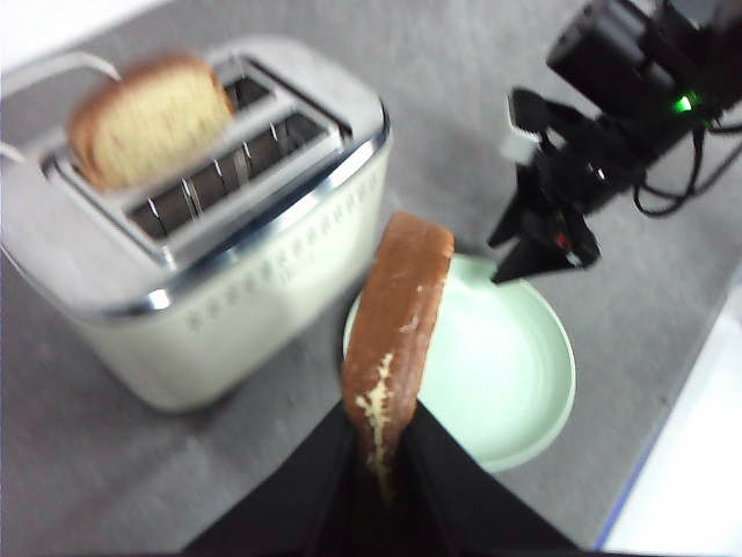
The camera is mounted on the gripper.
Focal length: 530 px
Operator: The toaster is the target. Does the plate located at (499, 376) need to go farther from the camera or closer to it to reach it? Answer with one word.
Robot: Closer.
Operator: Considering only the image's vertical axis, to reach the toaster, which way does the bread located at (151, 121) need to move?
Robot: Down.
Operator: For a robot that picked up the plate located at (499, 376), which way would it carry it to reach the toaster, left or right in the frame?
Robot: Left.
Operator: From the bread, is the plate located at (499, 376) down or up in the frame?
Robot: Down.
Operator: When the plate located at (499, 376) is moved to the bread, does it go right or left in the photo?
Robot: Left.
